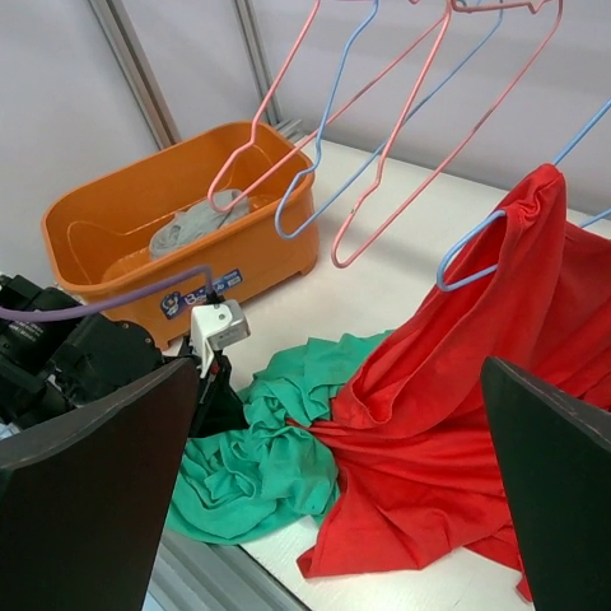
Distance from the jaw tips to the red garment at (567, 308) along the approach axis?
1. 41.8 centimeters
2. 13.0 centimeters
3. 19.2 centimeters
4. 28.3 centimeters
=> 3. 19.2 centimeters
from the fingertips, is the green garment at (247, 483) under 32 centimeters away
1. No
2. Yes
=> 1. No
How far apart sideways are the gripper tips and the red garment at (567, 308), and in what direction?
1. left: 19.6 centimeters
2. right: 19.6 centimeters
=> 2. right: 19.6 centimeters
